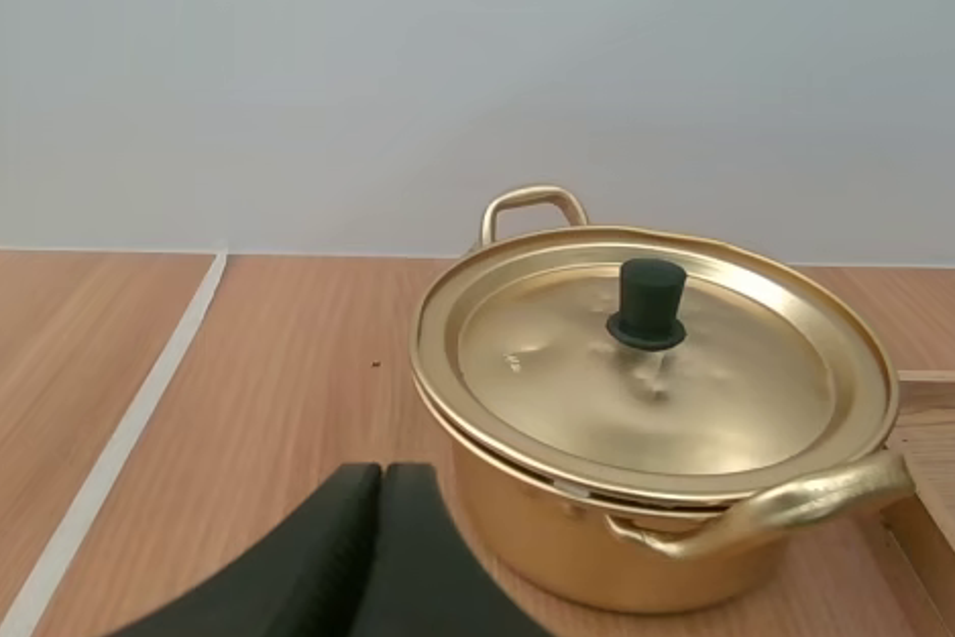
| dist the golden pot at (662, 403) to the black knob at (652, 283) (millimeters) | 41 |
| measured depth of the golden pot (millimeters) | 253 |
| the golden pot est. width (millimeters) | 157 |
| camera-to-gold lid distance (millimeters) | 263 |
